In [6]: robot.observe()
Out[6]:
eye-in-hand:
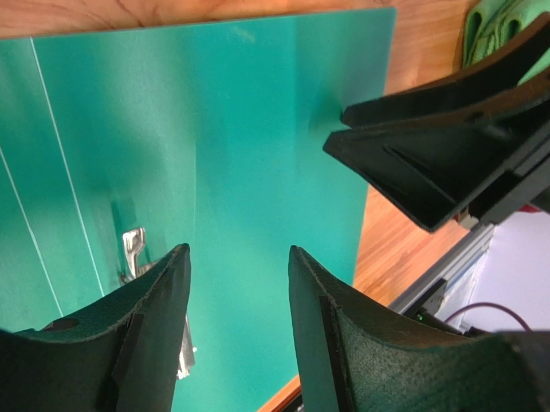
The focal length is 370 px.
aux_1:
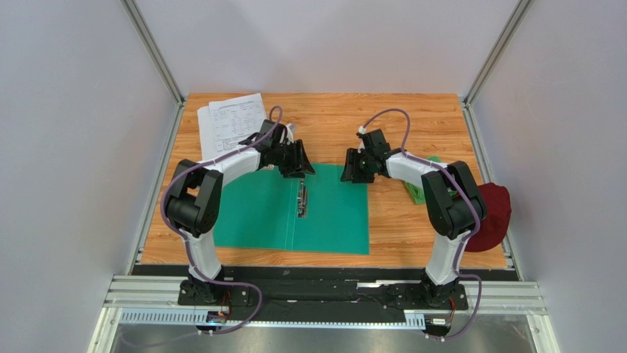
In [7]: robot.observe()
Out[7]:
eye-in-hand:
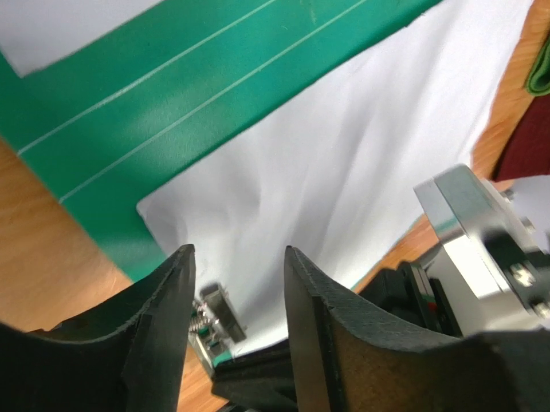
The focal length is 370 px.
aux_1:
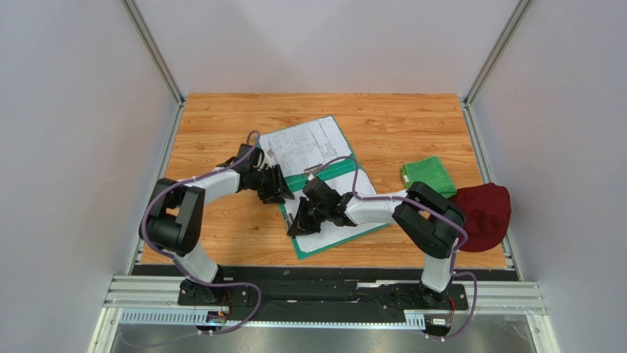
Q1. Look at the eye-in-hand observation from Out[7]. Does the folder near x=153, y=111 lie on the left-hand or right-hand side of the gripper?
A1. Left

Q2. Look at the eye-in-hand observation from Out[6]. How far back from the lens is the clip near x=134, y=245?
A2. Roughly 186 mm

